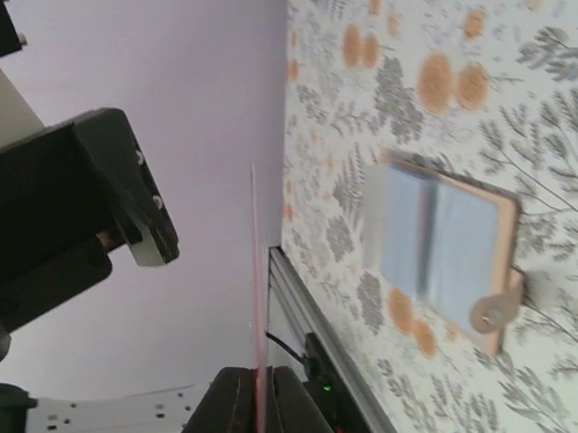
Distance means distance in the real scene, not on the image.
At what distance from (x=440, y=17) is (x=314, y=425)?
339 mm

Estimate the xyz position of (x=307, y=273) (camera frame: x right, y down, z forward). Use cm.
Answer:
(2.4, 7.8, 68.1)

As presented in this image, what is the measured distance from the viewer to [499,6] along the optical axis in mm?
293

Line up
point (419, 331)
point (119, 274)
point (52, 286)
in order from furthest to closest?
point (119, 274), point (419, 331), point (52, 286)

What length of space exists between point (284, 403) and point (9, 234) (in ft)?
0.545

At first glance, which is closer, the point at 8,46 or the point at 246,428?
the point at 246,428

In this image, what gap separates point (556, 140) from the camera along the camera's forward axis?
266 millimetres

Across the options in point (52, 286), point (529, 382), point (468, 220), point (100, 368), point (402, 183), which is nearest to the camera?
point (52, 286)

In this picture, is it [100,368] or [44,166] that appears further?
[100,368]

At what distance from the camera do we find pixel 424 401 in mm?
421

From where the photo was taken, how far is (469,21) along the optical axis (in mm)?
318

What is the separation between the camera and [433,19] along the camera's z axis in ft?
1.156

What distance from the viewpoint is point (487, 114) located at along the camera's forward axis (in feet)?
1.025

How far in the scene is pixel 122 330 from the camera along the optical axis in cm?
82.8

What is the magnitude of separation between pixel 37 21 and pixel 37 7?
0.054ft

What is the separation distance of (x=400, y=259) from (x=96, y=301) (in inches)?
22.38

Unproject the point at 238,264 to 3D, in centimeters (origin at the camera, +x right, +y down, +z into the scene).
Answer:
(-8.9, 8.2, 85.0)

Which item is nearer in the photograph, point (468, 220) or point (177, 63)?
point (468, 220)

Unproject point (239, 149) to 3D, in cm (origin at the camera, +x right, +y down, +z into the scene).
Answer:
(-7.7, -10.2, 75.7)

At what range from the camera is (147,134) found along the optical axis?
70.4 cm

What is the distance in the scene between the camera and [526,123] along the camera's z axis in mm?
284

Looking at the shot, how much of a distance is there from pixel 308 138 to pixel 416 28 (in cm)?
26.5

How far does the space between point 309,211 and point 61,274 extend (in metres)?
0.461
